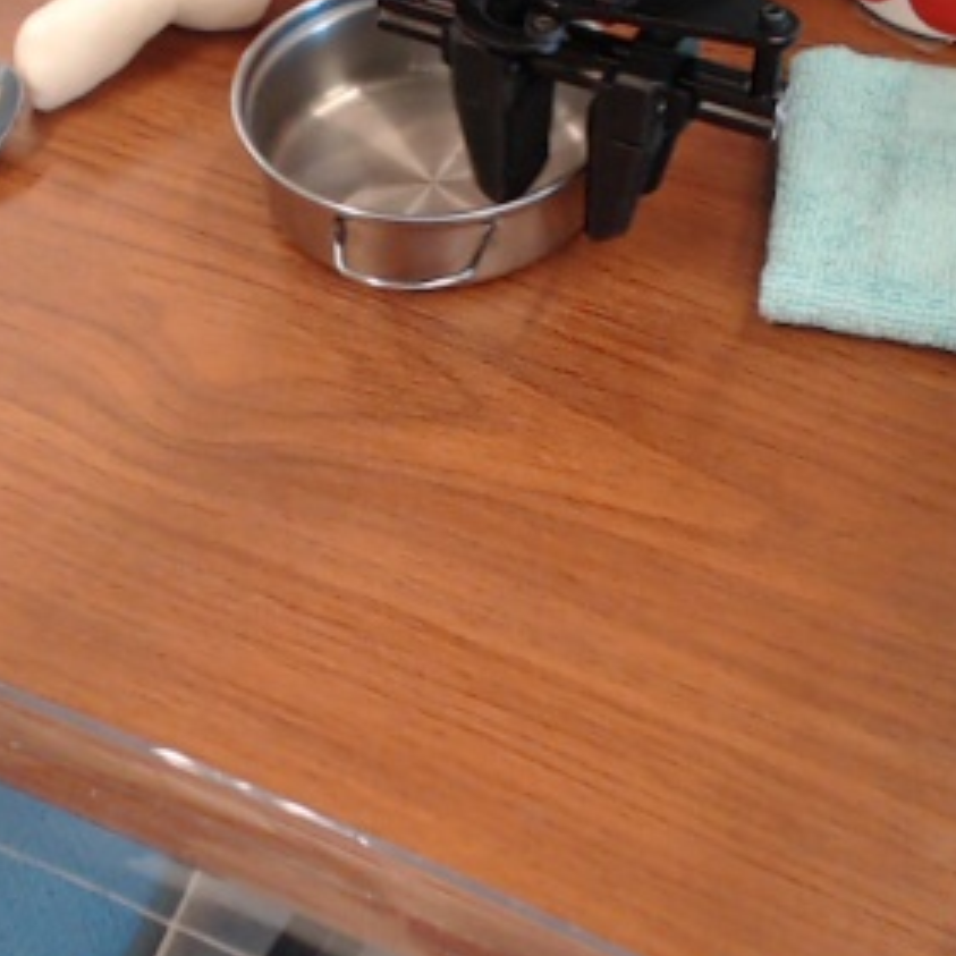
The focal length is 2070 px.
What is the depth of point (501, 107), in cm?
49.1
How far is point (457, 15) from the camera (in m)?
0.48
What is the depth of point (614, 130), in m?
0.48
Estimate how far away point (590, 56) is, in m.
0.48
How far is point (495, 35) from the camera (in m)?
0.48
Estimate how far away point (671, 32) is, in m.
0.47
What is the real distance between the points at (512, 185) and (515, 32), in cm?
4.5
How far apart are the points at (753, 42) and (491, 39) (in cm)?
6.4
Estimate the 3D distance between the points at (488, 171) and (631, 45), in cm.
5.0
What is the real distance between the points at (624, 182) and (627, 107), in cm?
2.2
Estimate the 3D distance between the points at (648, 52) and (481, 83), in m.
0.04
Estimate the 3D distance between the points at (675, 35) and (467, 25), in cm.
4.9
